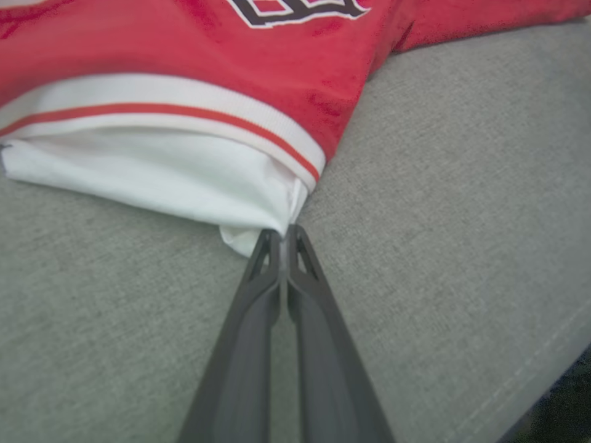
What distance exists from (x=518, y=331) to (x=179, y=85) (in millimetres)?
151

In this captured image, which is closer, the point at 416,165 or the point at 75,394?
the point at 75,394

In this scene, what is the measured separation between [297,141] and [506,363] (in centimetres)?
11.0

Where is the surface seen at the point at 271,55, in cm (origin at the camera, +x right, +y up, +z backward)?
(-1.0, 7.1, -12.7)

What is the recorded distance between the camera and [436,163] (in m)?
0.136

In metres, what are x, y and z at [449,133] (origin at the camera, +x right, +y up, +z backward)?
(0.075, 0.043, -0.145)

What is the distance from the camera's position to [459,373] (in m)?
0.105

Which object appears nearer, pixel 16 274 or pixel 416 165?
pixel 16 274

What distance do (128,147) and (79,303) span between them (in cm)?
5.6

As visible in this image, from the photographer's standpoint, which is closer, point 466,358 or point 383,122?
point 466,358

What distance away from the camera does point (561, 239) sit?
12.7cm

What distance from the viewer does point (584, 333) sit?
0.114 meters

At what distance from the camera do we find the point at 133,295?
0.337 feet

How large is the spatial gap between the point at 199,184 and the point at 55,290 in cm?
6.2

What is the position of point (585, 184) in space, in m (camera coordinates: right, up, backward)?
(0.138, 0.018, -0.139)

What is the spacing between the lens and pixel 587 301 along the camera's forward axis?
118 mm

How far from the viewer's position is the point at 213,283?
10.7 centimetres

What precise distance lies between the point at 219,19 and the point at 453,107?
122mm

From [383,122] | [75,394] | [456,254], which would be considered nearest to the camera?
[75,394]

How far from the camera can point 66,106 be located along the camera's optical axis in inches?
3.96

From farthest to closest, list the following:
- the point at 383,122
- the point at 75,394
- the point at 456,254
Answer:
the point at 383,122 > the point at 456,254 > the point at 75,394

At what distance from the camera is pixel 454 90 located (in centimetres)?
15.7

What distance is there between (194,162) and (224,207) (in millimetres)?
18
